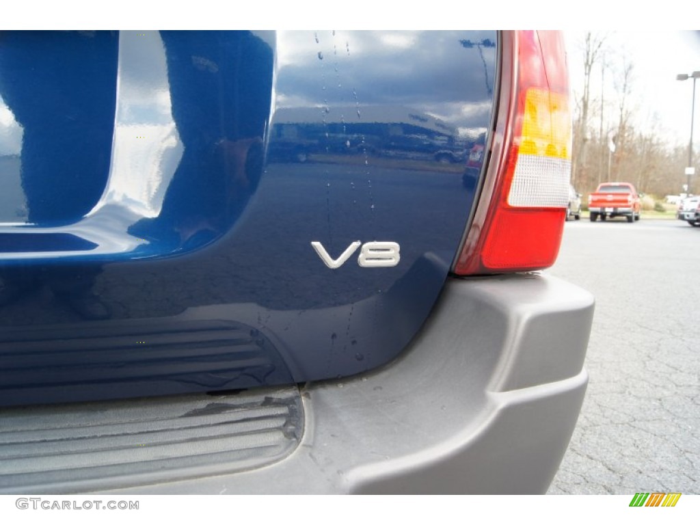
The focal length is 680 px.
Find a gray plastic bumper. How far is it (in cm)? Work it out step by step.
Position in the image: (442, 404)
Edge pixels: (113, 491), (589, 330)
Size in the image = √((589 - 113)² + (491 - 330)²) = 502 px
Real size ≈ 63.6 cm
Distance = focal length · real size / size in the image = 680 · 63.6 / 502 = 86.2 cm
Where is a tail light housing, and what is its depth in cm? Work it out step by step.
Position in the image: (524, 162)
Edge pixels: (507, 271), (545, 31)
Size in the image = √((545 - 507)² + (271 - 31)²) = 243 px
Real size ≈ 32.2 cm
Distance = focal length · real size / size in the image = 680 · 32.2 / 243 = 90.1 cm
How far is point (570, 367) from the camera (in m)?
0.885
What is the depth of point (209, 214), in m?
0.830
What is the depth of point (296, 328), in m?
0.894
